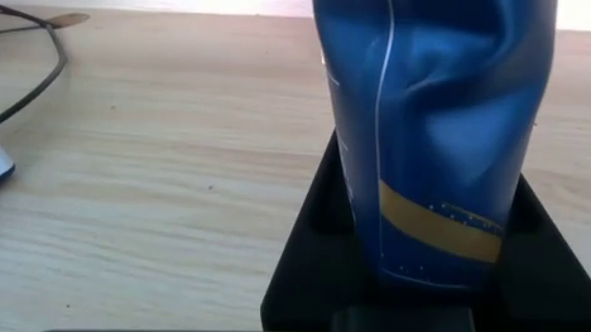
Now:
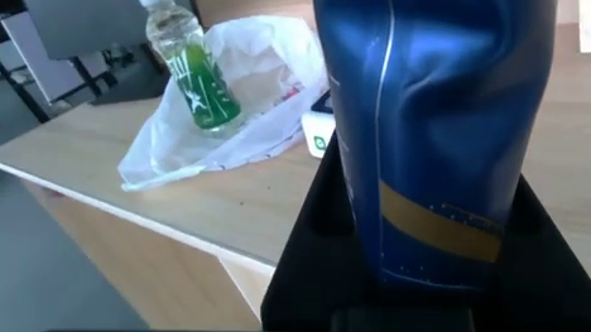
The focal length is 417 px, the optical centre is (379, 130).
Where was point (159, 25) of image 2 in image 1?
out of view
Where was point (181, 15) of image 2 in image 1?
out of view
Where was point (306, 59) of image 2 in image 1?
out of view
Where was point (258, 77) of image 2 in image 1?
out of view
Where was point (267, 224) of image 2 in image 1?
out of view
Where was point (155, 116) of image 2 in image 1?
out of view
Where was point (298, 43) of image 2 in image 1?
out of view
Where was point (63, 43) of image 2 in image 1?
out of view
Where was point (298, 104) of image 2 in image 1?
out of view
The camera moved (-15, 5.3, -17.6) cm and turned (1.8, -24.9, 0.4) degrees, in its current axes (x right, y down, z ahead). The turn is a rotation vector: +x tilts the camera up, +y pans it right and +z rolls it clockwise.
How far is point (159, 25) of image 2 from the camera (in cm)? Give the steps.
Match in image 1: out of view, so can't triangulate
Depth by eye ≈ 57.3 cm
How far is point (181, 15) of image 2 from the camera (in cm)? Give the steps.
Match in image 1: out of view, so can't triangulate
Depth by eye ≈ 58.5 cm
